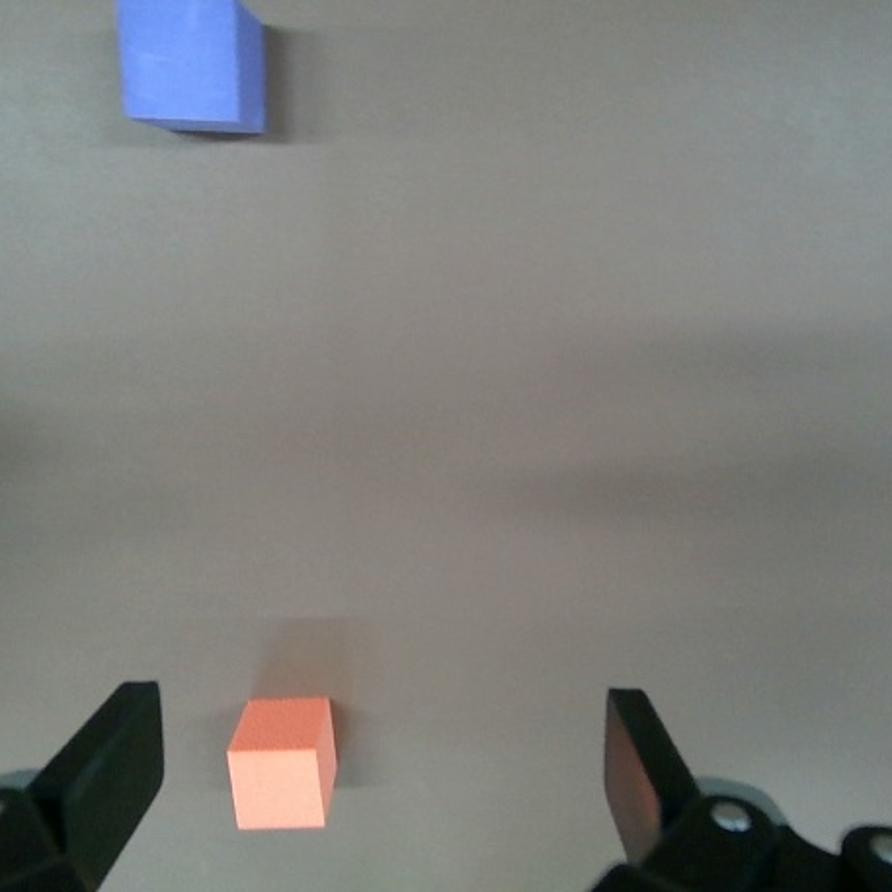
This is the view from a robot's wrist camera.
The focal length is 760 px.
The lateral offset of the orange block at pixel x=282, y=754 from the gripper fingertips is 9.2 cm left.
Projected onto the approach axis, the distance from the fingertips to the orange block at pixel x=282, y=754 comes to 31.9 cm.
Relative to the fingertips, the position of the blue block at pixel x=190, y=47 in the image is higher.
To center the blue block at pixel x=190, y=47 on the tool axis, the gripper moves 11.4 cm left and 22.5 cm up.
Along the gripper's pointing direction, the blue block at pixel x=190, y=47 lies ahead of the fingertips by 24.5 cm.
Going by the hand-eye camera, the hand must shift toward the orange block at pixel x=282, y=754 down.
